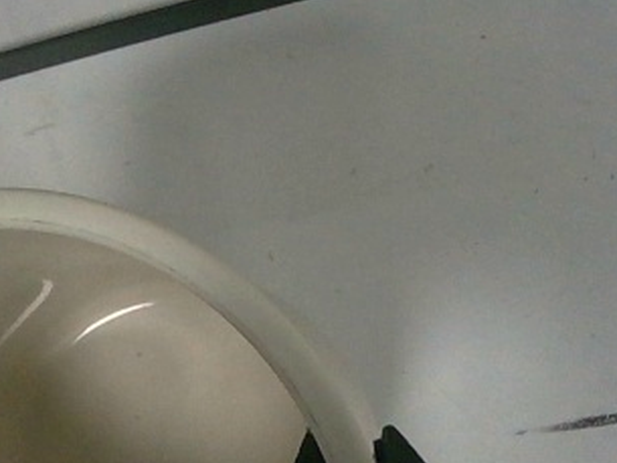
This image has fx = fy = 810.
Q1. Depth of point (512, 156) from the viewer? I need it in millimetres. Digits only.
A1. 207

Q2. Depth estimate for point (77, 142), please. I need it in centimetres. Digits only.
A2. 22.5

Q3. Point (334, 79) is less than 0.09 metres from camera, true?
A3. No

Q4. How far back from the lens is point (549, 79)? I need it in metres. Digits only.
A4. 0.209

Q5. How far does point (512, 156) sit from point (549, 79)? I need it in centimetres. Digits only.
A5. 2.2

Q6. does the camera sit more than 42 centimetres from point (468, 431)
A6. No

